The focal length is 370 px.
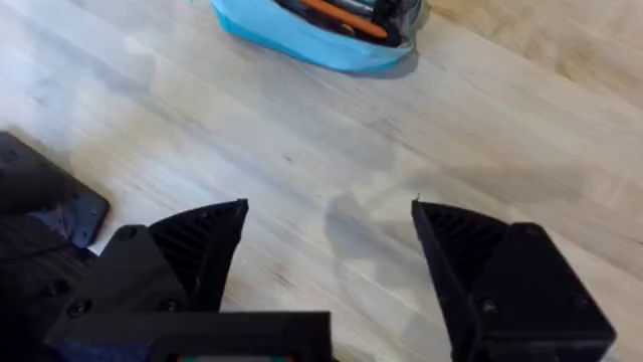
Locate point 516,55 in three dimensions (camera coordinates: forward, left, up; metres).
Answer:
(0.371, -0.192, 0.121)

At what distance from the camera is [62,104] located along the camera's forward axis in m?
0.49

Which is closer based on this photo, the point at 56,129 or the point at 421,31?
the point at 421,31

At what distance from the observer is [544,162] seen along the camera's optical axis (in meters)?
0.37

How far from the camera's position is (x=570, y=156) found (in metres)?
0.36

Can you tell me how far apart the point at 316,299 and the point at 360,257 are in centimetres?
7.1

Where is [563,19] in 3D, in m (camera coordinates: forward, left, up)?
(0.361, -0.233, 0.153)

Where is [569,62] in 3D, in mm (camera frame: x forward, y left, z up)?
(361, -239, 111)

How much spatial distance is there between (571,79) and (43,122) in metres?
0.64

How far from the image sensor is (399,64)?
395 mm

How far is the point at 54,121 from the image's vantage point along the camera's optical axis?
1.611ft

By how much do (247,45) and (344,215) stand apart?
0.745 ft

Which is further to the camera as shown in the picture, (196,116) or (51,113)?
(51,113)

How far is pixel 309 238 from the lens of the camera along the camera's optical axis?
42.2 cm

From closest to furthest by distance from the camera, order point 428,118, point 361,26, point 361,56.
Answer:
point 361,56 < point 361,26 < point 428,118

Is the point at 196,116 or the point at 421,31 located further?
the point at 196,116

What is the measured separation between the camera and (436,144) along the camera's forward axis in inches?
15.34

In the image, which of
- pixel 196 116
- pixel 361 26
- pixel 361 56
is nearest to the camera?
pixel 361 56

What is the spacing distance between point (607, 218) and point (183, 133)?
0.47 m

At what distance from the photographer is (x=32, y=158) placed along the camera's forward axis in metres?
0.49

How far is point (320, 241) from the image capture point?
0.42m

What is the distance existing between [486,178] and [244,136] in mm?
272

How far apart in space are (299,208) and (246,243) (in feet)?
0.26
